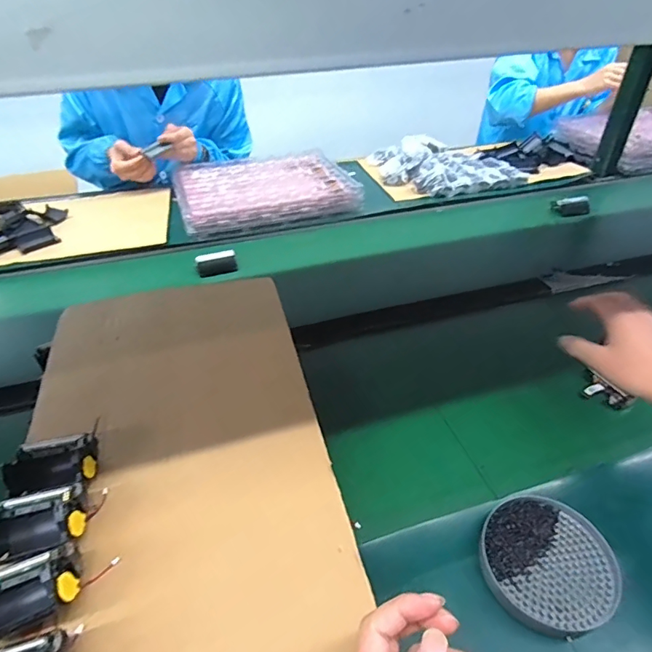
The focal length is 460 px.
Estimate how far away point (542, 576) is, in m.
0.41
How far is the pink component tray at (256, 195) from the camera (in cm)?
105.7
